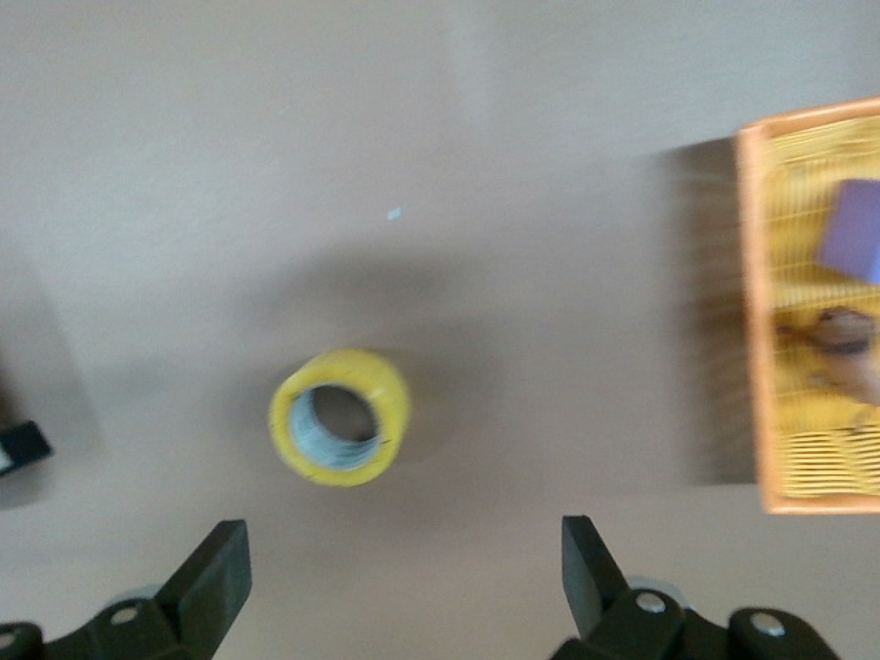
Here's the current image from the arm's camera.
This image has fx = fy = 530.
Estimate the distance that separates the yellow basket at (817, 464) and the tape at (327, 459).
39.7 centimetres
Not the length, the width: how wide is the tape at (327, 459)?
11.7 centimetres
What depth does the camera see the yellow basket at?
40.7 centimetres
